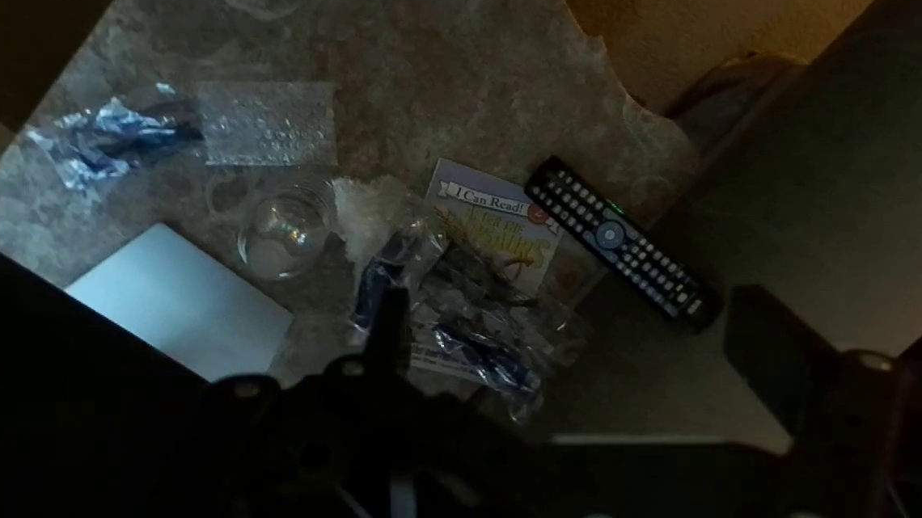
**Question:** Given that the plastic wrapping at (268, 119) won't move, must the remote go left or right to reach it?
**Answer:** left

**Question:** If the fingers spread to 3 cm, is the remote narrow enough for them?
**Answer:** No

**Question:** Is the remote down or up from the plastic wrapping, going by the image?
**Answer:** down

